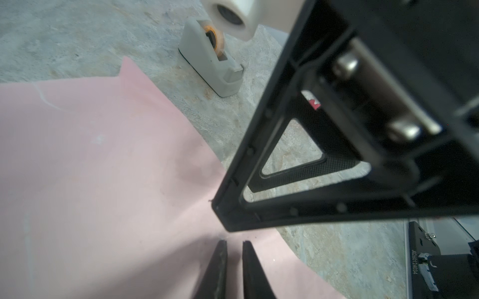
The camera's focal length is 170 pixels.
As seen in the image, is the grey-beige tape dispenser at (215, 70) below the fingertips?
No.
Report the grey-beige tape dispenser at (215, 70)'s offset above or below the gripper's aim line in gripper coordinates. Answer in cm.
For the arm to point straight at the grey-beige tape dispenser at (215, 70), its up/down shift in the gripper frame is 7.7 centimeters up.
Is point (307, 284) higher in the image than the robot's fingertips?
No.
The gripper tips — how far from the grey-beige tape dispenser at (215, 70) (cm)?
The straight-line distance between the gripper tips and the grey-beige tape dispenser at (215, 70) is 23.3 centimeters.
